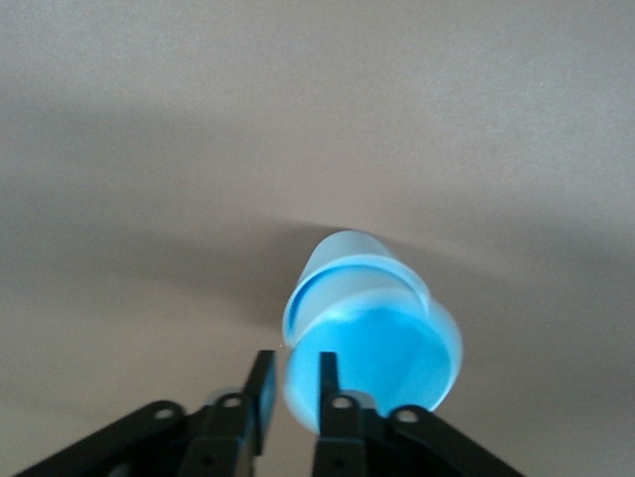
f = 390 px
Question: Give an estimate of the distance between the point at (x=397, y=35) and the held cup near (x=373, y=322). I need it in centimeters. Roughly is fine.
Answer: Roughly 17 cm.

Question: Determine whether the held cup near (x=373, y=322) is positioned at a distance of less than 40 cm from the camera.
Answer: Yes.

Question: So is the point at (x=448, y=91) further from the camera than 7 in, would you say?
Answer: Yes.

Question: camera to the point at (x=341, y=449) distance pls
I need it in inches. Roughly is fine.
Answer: Roughly 4 in.

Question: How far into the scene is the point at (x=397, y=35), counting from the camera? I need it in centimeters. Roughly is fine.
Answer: Roughly 23 cm.

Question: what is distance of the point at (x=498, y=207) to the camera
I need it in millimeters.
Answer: Roughly 258 mm.

